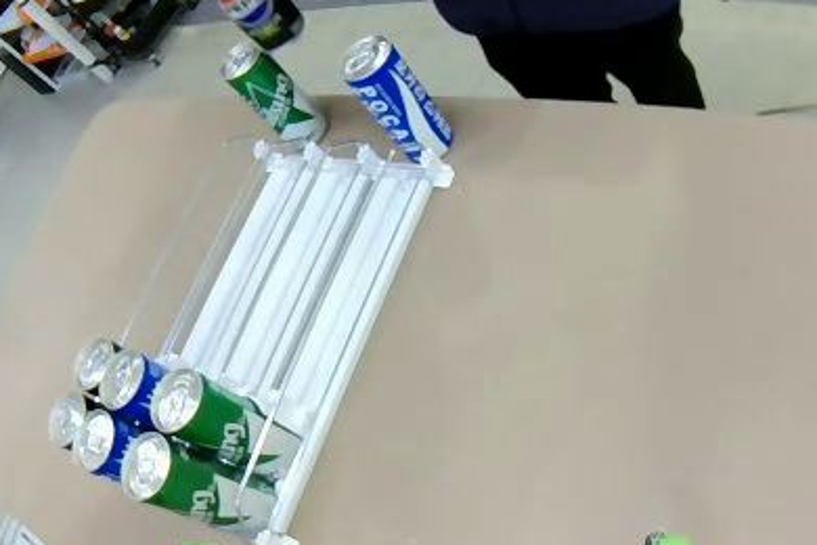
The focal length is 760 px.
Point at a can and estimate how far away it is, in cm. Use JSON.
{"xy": [378, 76], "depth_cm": 62.4}
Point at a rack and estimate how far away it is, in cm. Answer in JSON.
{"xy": [279, 309], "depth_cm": 72.0}
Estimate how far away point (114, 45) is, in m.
2.834
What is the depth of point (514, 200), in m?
0.658
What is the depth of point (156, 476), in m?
0.513
